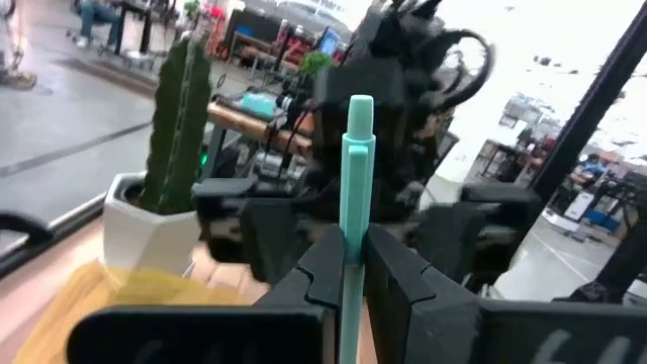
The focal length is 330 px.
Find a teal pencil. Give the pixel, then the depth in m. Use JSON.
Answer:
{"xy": [356, 172], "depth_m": 0.093}

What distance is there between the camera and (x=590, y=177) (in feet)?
16.61

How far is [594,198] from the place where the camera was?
508.5cm

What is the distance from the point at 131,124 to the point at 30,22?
139.02 inches

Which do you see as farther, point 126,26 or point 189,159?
point 126,26

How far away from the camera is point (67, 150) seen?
2380 mm

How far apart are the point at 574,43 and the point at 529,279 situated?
342.1 centimetres

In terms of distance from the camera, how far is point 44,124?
2603 millimetres

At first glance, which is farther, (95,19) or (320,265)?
(95,19)

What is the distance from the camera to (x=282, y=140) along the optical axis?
1.61m

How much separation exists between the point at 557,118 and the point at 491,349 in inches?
237.28

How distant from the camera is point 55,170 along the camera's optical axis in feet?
6.95

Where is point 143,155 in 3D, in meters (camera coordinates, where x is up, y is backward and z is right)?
(0.249, -2.744, -1.540)

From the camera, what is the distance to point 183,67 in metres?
0.41

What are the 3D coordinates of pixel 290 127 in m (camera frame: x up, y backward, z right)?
(0.293, -1.690, -0.180)

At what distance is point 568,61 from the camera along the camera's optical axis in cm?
455.7

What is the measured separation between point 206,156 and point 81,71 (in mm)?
3634

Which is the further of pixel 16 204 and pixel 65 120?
pixel 65 120
